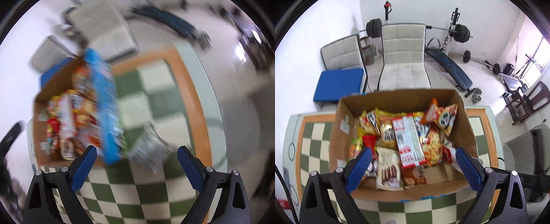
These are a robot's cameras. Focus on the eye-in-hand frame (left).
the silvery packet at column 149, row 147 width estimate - 3.5 inches
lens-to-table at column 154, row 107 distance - 10.2 inches
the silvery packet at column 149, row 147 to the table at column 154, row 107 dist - 4.0 inches
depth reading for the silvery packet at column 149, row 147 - 9.6 inches
